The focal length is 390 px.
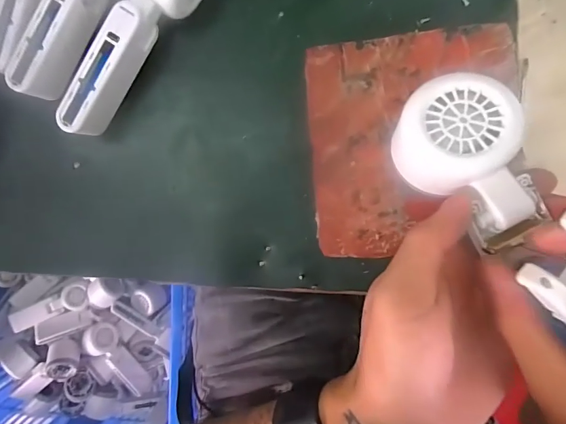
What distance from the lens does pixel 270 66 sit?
0.300 meters

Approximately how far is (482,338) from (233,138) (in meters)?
0.210

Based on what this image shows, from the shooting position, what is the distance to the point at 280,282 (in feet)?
1.020

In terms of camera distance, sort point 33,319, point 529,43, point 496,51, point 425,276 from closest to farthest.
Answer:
1. point 425,276
2. point 496,51
3. point 529,43
4. point 33,319

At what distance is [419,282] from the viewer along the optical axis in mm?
203

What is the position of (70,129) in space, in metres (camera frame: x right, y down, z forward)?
(-0.155, -0.060, 0.267)

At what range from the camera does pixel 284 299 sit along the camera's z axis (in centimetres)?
46.3

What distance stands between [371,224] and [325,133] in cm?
6.9

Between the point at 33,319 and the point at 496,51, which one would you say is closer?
the point at 496,51

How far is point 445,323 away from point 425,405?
0.144 feet

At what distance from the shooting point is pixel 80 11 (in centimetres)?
26.6

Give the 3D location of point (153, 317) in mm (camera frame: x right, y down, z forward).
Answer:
(-249, 200, 735)

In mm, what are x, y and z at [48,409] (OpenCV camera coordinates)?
(-469, 393, 762)

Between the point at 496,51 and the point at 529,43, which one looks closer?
the point at 496,51

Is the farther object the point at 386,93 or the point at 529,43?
the point at 529,43

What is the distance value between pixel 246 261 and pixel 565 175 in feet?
0.779

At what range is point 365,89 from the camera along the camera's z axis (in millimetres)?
262

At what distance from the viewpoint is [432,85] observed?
0.693ft

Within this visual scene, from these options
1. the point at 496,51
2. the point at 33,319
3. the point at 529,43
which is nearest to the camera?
the point at 496,51

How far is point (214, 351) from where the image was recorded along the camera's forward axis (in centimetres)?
47.4

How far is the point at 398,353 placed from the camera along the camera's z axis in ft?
0.658

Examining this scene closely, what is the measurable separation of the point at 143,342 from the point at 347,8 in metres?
0.714

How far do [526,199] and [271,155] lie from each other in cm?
16.9
